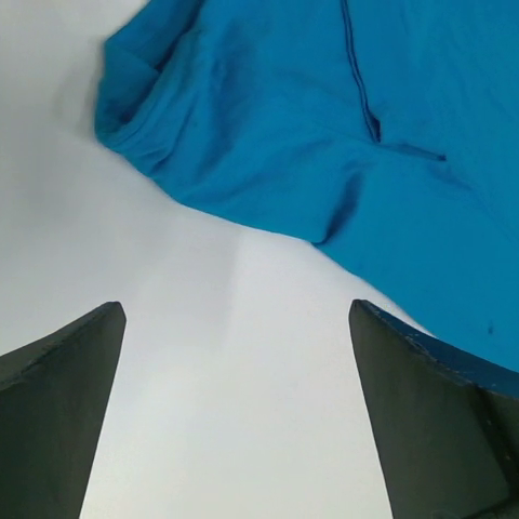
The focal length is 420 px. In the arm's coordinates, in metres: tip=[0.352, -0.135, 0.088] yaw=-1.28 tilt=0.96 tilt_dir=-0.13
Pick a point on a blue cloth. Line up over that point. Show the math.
Blue cloth: at (398, 134)
Where the gripper would land: (162, 288)
Offset right in the picture ≈ 0.162 m
Offset up in the picture ≈ 0.094 m
Picture right, in the arm's axes = (cos(yaw), sin(yaw)) = (cos(-1.28), sin(-1.28)) = (0.287, -0.958)
Picture up, in the arm's axes = (-sin(yaw), cos(yaw)) = (0.958, 0.287)
Move = offset right * picture right + offset up * picture up = 0.162 * (0.287, -0.958) + 0.094 * (0.958, 0.287) = (0.137, -0.128) m
Goal = tip + move = (0.352, -0.135) + (0.137, -0.128) = (0.489, -0.263) m
Length of the move = sqrt(0.137^2 + (-0.128)^2) = 0.187 m
Lined up before the move (within 0.02 m)? 0.187 >= 0.02, so no
